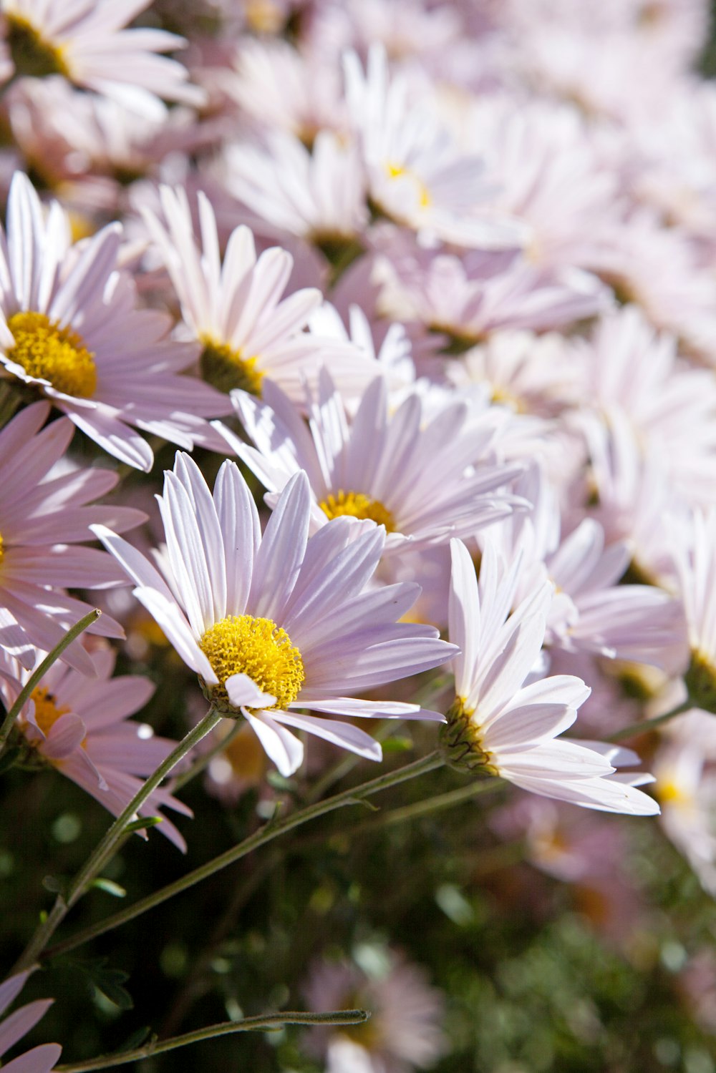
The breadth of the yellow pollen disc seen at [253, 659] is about 1.6 cm.
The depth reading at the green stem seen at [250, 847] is 22.8 cm.
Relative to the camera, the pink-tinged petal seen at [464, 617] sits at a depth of 22.9 cm.
